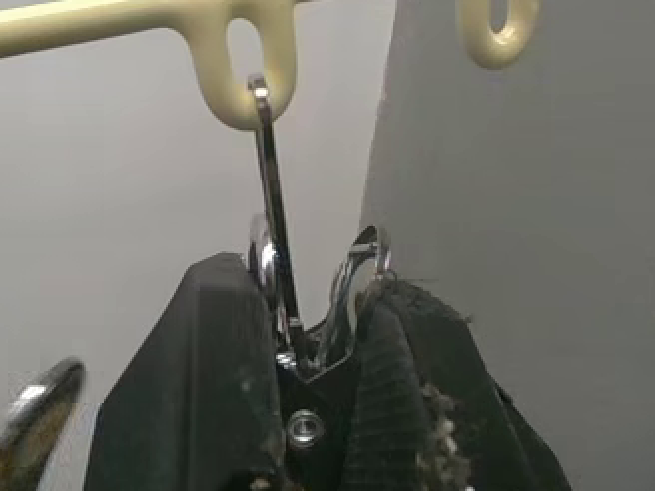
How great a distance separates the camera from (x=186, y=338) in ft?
0.249

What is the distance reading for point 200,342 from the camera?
0.246 feet

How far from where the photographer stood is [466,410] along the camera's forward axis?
0.073 meters

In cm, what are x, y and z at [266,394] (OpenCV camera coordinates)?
(-0.6, 1.3, 7.1)

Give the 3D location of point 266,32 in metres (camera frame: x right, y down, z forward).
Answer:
(-0.008, -0.029, 0.106)

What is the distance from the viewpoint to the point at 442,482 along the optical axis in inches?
2.65

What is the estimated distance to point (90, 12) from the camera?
9.6 centimetres

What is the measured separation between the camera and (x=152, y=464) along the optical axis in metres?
0.064

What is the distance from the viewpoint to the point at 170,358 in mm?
75

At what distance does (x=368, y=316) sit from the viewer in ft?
0.294

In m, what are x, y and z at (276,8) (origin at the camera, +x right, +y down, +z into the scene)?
(-0.007, -0.032, 0.105)

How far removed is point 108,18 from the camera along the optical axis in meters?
0.097
